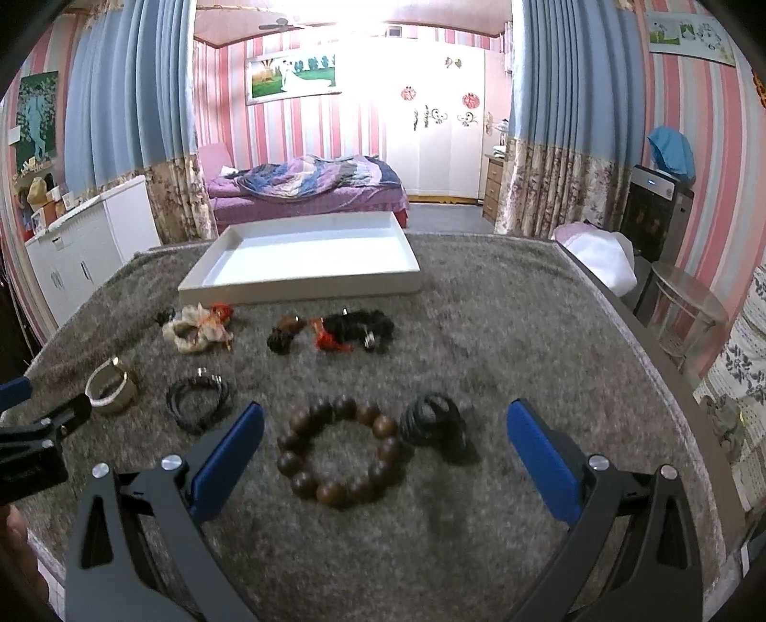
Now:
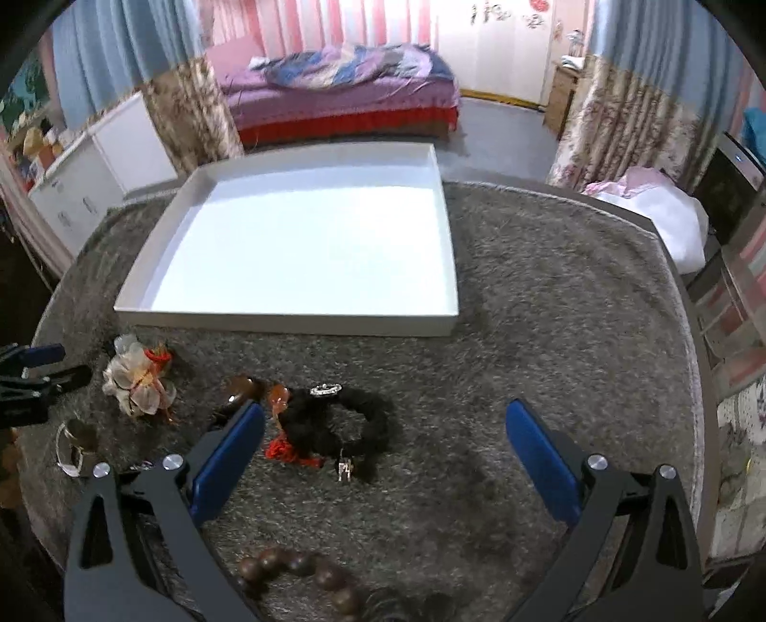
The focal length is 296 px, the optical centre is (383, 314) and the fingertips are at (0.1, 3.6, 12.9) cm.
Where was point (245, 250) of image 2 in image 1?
[277, 268]
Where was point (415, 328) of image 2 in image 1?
[396, 286]
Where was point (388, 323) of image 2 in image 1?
[381, 280]
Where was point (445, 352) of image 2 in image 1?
[417, 298]
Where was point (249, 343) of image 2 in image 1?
[291, 305]
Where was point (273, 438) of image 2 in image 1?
[318, 335]
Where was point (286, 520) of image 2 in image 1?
[329, 386]
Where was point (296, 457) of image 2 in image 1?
[335, 344]
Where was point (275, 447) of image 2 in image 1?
[320, 338]
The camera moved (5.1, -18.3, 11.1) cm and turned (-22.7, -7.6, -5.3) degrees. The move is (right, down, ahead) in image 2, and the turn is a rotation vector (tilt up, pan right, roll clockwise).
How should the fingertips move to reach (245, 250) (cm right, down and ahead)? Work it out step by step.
Match in image 1: (277, 268)
Lens distortion: small
Corrected for the turn = (277, 268) rotated by (22.7, 7.6, 5.3) degrees = (318, 128)
Shift in y = 128 - 250 = -122 px
Pixels from centre = 128 - 314 = -186 px
Depth = (focal length * move down - pixels from centre * move ahead) / shift = (296 * (-18.3) - (-186) * 11.1) / (-122) = (-5416.8 - (-2064.6)) / (-122) = -3352.2 / (-122) = 27.5 cm
Right of the camera ≈ -14.2 cm
Down from the camera ≈ -6.5 cm
Offset = (right, down, depth) - fingertips = (-14.2, -6.5, 27.5) - (0.1, 3.6, 12.9) = (-14.3, -10.1, 14.6) cm
Between the fingers? no
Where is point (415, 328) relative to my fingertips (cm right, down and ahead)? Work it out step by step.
Match in image 1: (396, 286)
Lens distortion: small
Corrected for the turn = (396, 286) rotated by (22.7, 7.6, 5.3) degrees = (450, 158)
Shift in y = 158 - 328 = -170 px
Pixels from centre = 158 - 314 = -156 px
Depth = (focal length * move down - pixels from centre * move ahead) / shift = (296 * (-18.3) - (-156) * 11.1) / (-170) = (-5416.8 - (-1731.6)) / (-170) = -3685.2 / (-170) = 21.7 cm
Right of the camera = (x - centre x) * depth / focal length = (415 - 383) * 21.7 / 296 = 2.3 cm
Down from the camera = (y - centre y) * depth / focal length = (328 - 314) * 21.7 / 296 = 1.0 cm
Offset = (right, down, depth) - fingertips = (2.3, 1.0, 21.7) - (0.1, 3.6, 12.9) = (2.2, -2.6, 8.8) cm
Between the fingers? no
